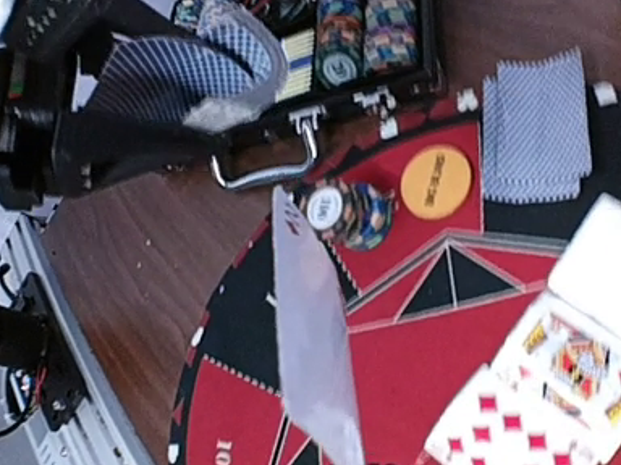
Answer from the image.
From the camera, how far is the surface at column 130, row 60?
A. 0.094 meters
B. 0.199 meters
B
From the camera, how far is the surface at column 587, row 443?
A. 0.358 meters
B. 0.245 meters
B
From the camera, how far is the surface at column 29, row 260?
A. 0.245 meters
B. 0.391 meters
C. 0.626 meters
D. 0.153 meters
C
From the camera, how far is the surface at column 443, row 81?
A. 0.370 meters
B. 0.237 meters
A
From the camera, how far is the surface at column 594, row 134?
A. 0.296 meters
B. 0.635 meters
A
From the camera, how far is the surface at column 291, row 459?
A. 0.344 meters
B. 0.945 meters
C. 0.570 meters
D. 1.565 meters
A
